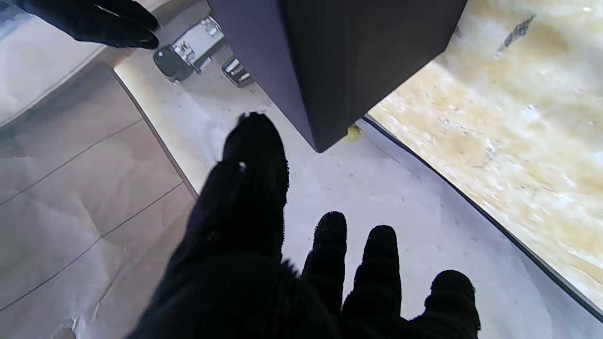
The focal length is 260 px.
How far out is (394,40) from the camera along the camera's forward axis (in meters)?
0.17

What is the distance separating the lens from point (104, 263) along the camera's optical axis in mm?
404

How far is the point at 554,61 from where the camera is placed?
17.7 cm

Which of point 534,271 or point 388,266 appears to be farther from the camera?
point 534,271

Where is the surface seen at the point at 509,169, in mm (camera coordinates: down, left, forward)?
(-4, -226, 274)

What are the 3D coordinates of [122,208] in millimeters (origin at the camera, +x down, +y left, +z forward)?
(62, 314, 455)

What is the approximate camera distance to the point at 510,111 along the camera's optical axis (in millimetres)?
231

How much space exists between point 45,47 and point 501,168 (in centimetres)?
98.9

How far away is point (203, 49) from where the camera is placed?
633 mm

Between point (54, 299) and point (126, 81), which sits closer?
point (54, 299)

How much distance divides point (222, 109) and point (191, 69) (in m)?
0.17

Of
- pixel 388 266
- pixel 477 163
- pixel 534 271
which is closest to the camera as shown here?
pixel 388 266

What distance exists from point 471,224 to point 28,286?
0.71 m

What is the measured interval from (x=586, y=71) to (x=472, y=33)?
0.08m

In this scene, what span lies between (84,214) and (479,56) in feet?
2.02

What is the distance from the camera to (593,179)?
208 millimetres

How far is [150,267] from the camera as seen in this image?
15.42 inches

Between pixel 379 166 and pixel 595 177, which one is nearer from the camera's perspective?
pixel 595 177

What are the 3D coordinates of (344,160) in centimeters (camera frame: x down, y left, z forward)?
(-2.3, -8.2, 46.5)

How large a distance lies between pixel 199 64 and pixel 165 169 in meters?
0.30

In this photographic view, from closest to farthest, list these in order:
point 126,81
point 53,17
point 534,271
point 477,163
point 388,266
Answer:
point 388,266, point 53,17, point 477,163, point 534,271, point 126,81

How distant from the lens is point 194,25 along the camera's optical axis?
2.141 ft

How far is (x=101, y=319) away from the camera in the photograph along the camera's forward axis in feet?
1.19
